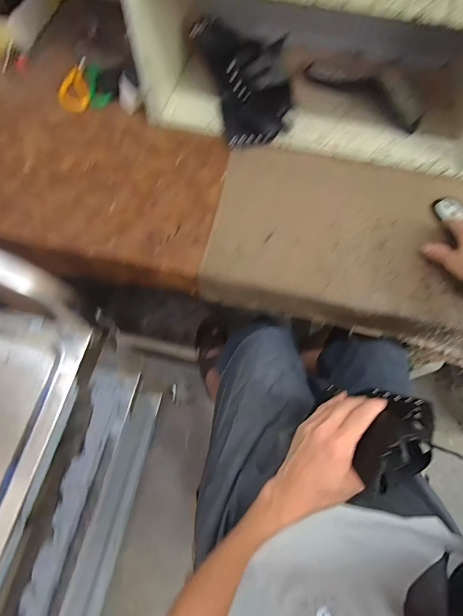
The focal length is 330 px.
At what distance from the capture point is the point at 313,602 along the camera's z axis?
0.791 feet

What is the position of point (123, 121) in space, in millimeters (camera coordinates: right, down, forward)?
(-201, -346, 618)

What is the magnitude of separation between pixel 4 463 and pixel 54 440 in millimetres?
51

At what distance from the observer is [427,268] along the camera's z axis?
0.522 m

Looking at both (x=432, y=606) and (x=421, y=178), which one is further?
(x=421, y=178)

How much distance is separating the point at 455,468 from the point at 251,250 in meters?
1.005

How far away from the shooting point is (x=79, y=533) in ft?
1.897

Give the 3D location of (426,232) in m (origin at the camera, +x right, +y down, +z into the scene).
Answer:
(0.321, -0.125, 0.548)

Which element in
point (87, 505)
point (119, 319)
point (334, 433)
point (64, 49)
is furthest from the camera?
point (119, 319)

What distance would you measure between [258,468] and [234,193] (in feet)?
1.435

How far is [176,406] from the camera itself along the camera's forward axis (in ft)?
3.442

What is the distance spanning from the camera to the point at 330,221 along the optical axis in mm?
552

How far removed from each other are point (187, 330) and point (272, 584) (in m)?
0.947

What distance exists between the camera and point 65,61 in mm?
670

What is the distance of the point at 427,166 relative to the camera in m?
0.596

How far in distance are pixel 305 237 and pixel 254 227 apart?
0.085 meters

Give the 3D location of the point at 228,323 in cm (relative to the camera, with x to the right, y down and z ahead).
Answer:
(-1.0, 4.8, 101.3)

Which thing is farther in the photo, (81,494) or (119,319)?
(119,319)

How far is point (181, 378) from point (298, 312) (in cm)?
63.3

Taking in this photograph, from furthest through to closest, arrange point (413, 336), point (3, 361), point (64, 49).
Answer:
point (64, 49) → point (413, 336) → point (3, 361)

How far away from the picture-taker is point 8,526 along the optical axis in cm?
34.4

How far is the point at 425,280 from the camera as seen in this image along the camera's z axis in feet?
1.696

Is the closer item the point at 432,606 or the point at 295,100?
the point at 432,606
